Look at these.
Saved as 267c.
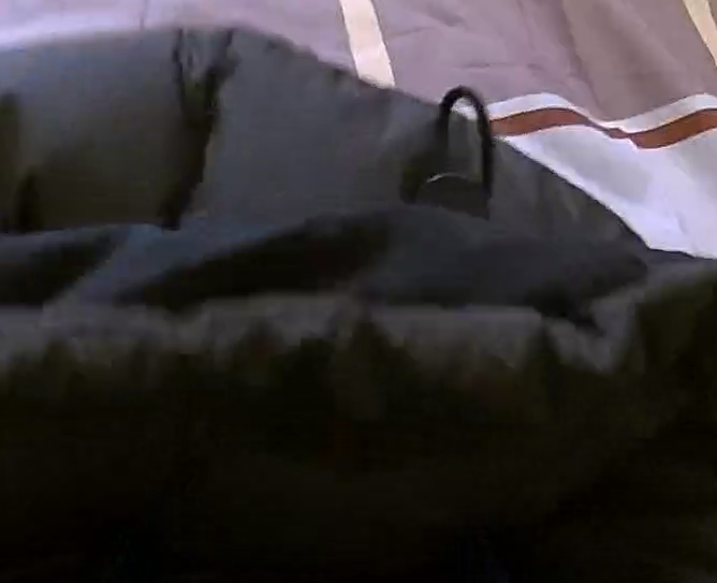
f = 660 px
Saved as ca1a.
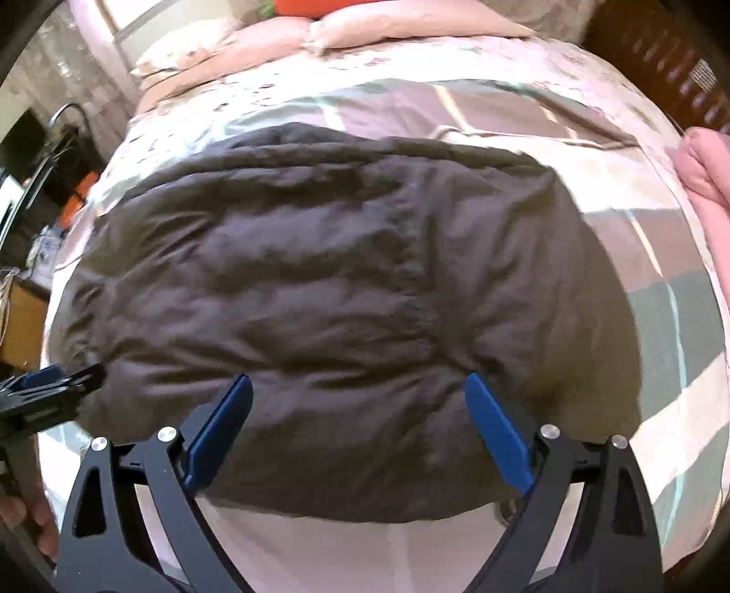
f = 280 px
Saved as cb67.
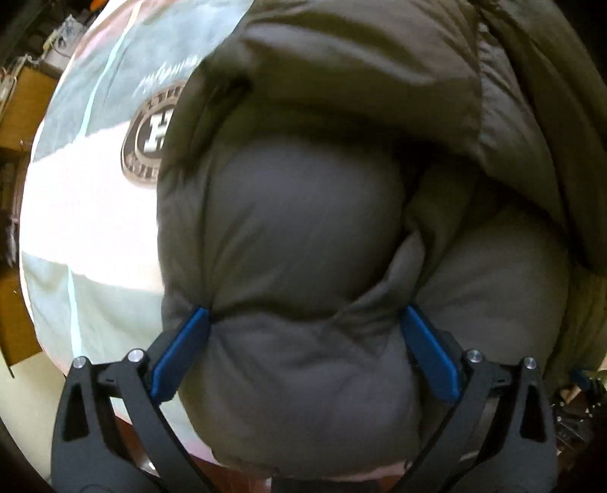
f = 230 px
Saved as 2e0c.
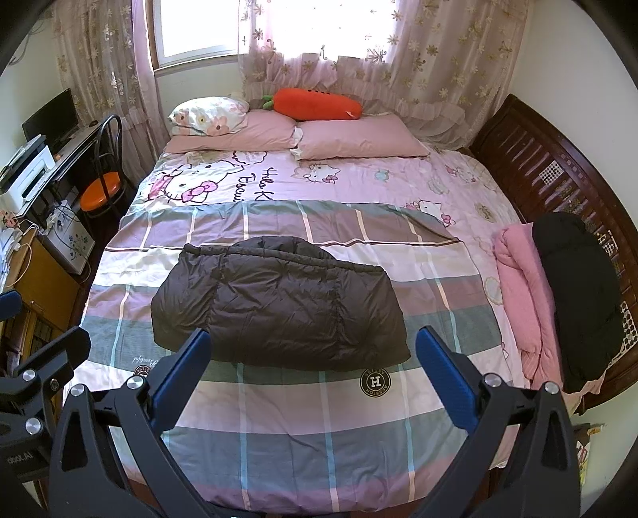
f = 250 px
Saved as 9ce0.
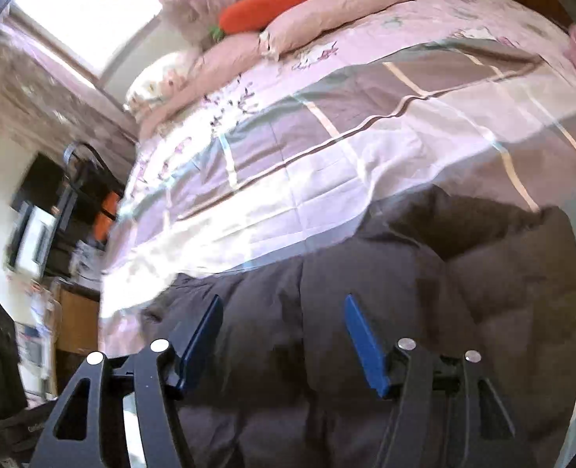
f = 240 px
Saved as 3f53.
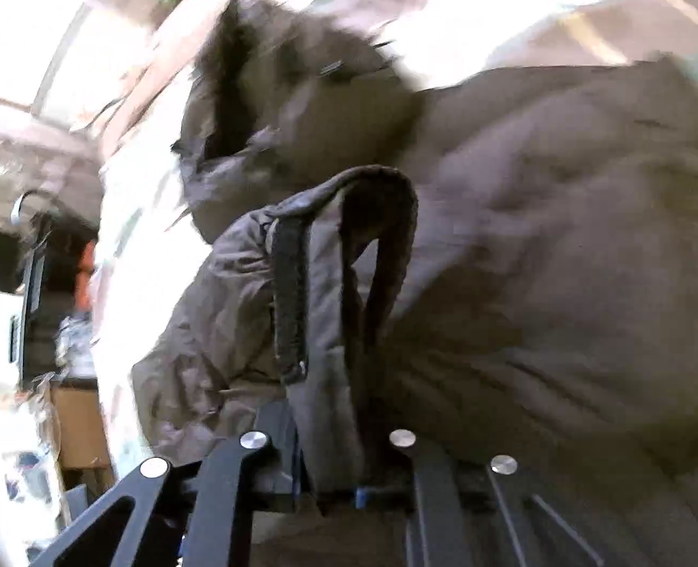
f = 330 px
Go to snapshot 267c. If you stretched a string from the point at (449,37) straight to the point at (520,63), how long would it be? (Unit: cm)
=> The direct distance between the point at (449,37) and the point at (520,63) works out to 3.3cm.
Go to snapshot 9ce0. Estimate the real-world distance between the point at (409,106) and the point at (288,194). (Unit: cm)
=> Straight-line distance, the point at (409,106) to the point at (288,194): 25.4cm.
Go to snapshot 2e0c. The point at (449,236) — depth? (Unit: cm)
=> The distance from the camera to the point at (449,236) is 83.1cm.
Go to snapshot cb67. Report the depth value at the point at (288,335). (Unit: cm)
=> Seen from the camera, the point at (288,335) lies at a depth of 10.4cm.
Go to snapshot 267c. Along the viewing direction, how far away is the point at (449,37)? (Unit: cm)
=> Measured from the camera, the point at (449,37) is 27.5cm away.
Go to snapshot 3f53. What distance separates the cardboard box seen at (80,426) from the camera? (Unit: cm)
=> The cardboard box seen at (80,426) lies at roughly 90.3cm from the camera.
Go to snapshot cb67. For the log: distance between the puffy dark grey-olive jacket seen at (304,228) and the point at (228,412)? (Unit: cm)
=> From the puffy dark grey-olive jacket seen at (304,228) to the point at (228,412) it is 10.3cm.
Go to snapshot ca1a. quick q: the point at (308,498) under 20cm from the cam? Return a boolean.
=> True
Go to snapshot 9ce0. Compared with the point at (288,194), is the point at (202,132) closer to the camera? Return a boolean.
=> False
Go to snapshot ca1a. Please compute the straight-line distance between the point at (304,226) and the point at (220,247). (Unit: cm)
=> The straight-line distance between the point at (304,226) and the point at (220,247) is 5.2cm.
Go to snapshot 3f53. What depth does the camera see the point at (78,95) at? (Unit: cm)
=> Along the camera's viewing axis, the point at (78,95) is 84.6cm out.
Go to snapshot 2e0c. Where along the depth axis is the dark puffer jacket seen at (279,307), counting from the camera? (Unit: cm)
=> From the lens, the dark puffer jacket seen at (279,307) is about 50.8cm away.
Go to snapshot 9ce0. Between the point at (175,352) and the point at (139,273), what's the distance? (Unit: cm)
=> The segment joining the point at (175,352) and the point at (139,273) has a length of 52.7cm.
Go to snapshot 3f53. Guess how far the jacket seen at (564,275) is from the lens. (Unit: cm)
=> The jacket seen at (564,275) appears at a camera distance of 16.3cm.
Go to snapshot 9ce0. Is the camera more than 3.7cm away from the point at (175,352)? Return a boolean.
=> True
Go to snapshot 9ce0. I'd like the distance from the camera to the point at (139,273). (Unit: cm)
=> The point at (139,273) sits 49.0cm from the camera.
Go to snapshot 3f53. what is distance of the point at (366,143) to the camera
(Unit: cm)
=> The point at (366,143) appears at a camera distance of 25.2cm.
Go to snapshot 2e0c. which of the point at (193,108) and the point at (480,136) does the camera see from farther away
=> Of the point at (193,108) and the point at (480,136), the one farther from the camera is the point at (480,136).
